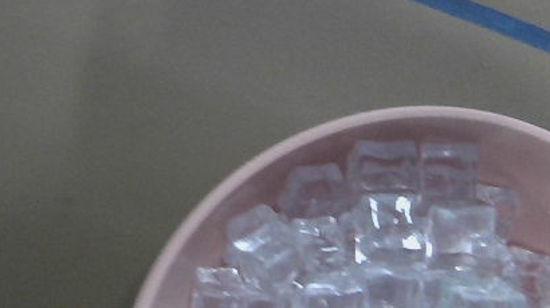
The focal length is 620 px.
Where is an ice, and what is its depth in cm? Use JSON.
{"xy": [384, 168], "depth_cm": 24.4}
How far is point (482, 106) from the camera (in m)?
0.304
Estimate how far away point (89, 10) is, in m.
0.299
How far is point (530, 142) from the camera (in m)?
0.213
